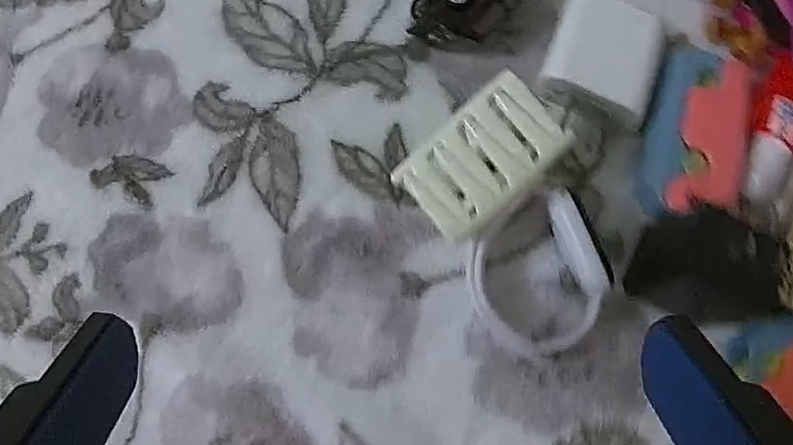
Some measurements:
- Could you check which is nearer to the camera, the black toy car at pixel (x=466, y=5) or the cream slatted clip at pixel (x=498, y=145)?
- the cream slatted clip
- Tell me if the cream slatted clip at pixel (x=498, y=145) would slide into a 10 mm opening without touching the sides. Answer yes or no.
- no
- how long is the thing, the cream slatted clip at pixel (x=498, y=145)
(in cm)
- 4.9 cm
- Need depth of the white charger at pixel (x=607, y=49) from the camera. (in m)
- 0.210 m
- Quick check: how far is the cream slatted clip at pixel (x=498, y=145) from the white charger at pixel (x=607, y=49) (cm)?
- 6.6 cm
